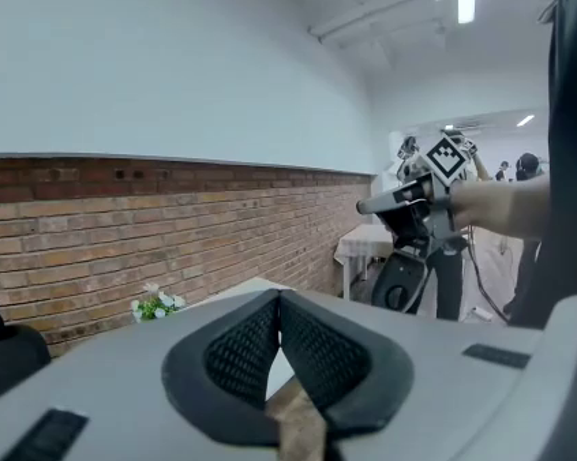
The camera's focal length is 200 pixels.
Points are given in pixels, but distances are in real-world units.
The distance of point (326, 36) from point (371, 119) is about 5.3 ft.
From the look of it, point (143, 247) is 2.5 ft from the camera.
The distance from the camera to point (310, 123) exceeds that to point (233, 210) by 1.0 ft.
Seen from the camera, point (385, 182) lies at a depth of 10.0 ft.
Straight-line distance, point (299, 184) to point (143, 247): 3.8 ft.
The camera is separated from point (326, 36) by 4.9 ft.
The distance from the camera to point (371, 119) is 9.2 ft.
